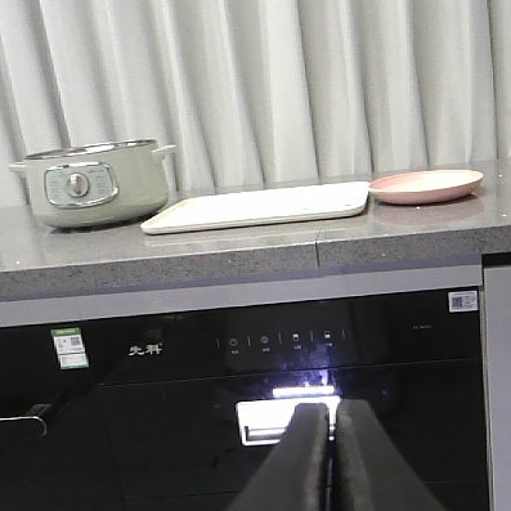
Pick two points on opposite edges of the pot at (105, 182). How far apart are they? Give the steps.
True size ≈ 24.7 cm
Edge pixels: (28, 193), (165, 175)
Apparent size = √((165 - 28)² + (193 - 175)²) = 138 px
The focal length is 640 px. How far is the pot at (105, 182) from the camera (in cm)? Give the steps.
Distance = focal length · true size / apparent size = 640 · 24.7 / 138 = 114.6 cm
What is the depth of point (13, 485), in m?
1.027
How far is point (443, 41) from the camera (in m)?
1.405
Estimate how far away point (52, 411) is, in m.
0.983
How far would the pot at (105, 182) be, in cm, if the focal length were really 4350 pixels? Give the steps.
Distance = focal length · true size / apparent size = 4350 · 24.7 / 138 = 778.6 cm
